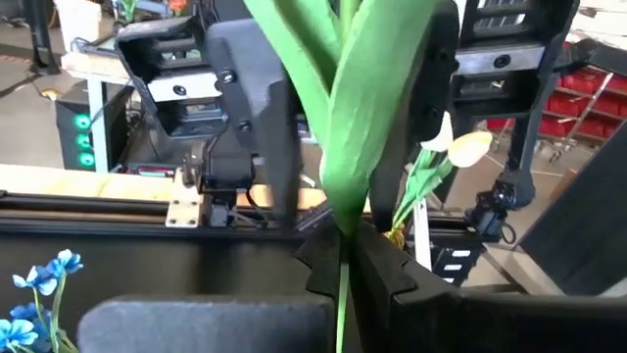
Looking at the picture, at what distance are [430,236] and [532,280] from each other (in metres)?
1.95

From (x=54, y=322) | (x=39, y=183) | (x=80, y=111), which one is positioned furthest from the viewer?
(x=80, y=111)

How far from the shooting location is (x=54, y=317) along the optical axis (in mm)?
317

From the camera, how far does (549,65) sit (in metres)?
0.13

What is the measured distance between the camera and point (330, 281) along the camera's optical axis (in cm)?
6.4

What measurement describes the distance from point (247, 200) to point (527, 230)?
2565 millimetres

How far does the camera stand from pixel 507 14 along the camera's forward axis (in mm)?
130

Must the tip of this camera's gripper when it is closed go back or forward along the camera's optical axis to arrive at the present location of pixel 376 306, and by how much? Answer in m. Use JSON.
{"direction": "back", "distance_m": 0.040}

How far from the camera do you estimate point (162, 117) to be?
0.16 meters

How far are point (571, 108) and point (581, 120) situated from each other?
17.5cm

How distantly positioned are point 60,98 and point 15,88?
1.69 meters

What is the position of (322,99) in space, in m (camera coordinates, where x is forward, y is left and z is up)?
(0.087, -0.002, 0.022)

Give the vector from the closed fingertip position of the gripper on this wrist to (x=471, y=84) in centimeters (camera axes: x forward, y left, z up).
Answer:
(4.0, -6.4, 6.4)

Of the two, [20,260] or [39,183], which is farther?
[39,183]

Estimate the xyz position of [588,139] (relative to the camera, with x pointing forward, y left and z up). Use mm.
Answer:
(3824, -3322, 483)

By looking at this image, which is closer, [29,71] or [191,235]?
[191,235]

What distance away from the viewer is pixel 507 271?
2131 millimetres

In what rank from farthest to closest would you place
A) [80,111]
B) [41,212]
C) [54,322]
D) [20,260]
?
[80,111] > [41,212] > [20,260] > [54,322]

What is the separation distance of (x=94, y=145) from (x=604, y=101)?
494.4 centimetres

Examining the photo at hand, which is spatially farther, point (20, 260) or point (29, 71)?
point (29, 71)

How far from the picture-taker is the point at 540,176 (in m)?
3.35

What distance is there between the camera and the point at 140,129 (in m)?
2.23

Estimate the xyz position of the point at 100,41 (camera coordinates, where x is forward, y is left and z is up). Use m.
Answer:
(1.429, 0.980, 0.627)

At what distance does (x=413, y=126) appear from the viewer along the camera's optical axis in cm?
13.7

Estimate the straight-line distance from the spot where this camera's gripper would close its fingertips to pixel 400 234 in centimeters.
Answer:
43.5

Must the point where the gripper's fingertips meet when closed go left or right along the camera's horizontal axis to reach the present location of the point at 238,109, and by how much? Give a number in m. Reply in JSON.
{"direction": "left", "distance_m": 0.043}

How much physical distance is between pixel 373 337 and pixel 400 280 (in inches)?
0.71
